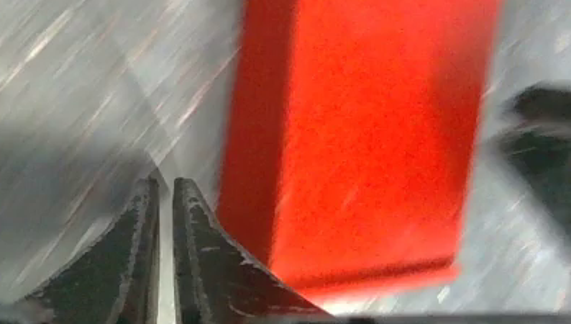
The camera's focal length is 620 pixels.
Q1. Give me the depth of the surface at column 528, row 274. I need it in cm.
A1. 28.8 cm

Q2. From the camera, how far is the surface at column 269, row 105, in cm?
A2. 14.6 cm

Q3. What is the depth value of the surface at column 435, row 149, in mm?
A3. 182 mm

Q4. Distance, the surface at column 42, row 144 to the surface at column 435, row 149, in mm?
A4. 108 mm

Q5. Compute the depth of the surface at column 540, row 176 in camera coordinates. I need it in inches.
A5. 6.3 in

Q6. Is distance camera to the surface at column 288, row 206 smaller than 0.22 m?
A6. Yes

